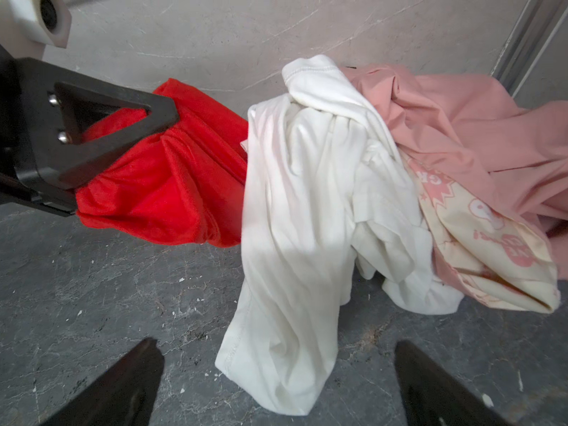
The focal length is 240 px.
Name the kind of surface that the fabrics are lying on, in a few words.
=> A scuffed, dark grey surface
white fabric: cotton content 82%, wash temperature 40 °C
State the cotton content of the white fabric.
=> The white fabric's cotton content is 82%.
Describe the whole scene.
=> Several pieces of fabric lie in a row on a scuffed dark grey surface: a red one, a white one and a pink one with a cream printed section. A black gripper-like part reaches in from the left and touches the red fabric. Two dark, blurry fingers show at the bottom edge.
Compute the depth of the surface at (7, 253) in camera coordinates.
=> That's 38.0 centimeters.
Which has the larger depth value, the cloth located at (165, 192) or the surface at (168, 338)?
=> The surface at (168, 338) is further.
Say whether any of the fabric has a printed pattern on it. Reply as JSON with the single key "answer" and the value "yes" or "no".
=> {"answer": "yes"}
